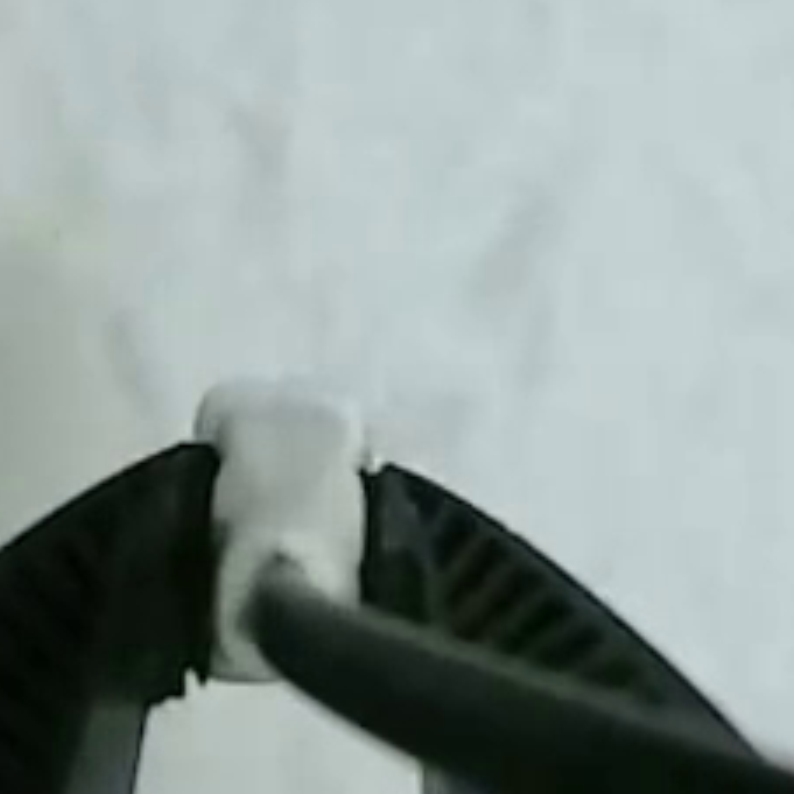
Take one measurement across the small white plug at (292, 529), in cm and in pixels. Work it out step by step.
True span ~ 1.2 cm
Opposite edges: (215, 535), (365, 524)
Span in pixels = sqrt((365 - 215)**2 + (535 - 524)**2) = 150 px
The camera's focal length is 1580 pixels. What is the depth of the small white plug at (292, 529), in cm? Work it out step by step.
Depth = focal length * true span / span in pixels = 1580 * 1.2 / 150 = 12.6 cm
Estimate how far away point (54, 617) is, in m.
0.114
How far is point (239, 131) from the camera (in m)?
0.218
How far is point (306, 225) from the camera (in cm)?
21.5
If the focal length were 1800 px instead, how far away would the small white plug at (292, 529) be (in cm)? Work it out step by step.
Depth = focal length * true span / span in pixels = 1800 * 1.2 / 150 = 14.4 cm
